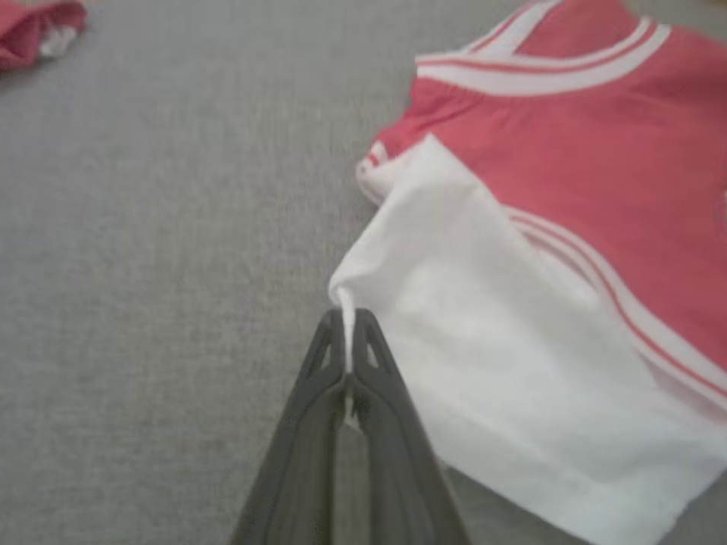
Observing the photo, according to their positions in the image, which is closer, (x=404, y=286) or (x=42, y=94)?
(x=404, y=286)

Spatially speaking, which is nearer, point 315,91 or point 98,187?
point 98,187

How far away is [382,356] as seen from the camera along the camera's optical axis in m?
0.085

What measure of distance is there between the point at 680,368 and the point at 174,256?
0.544 feet

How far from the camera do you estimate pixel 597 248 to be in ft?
0.427

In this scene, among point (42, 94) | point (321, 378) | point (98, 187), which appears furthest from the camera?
point (42, 94)

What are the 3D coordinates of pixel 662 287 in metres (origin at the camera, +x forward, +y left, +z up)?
(0.130, -0.104, -0.005)

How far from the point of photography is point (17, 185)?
0.129 m

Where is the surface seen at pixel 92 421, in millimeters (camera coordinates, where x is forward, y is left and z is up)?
(98, 77, -42)

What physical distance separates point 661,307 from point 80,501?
18.6 centimetres

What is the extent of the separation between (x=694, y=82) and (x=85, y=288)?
0.251 m

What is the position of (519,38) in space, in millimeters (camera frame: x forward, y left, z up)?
(177, -72, 109)

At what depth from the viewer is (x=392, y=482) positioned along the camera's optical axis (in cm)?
6.0

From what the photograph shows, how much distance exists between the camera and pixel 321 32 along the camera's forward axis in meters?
0.194

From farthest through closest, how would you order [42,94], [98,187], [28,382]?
[42,94]
[98,187]
[28,382]

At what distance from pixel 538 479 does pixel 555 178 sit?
106 mm

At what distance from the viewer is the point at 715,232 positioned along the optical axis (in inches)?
5.75

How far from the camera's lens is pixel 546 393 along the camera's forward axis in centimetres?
10.4

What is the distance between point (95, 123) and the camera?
0.482 feet

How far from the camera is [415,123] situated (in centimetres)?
15.3

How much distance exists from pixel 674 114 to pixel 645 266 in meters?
0.077

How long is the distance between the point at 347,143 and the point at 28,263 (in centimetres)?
12.3

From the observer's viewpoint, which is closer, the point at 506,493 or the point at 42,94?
the point at 506,493
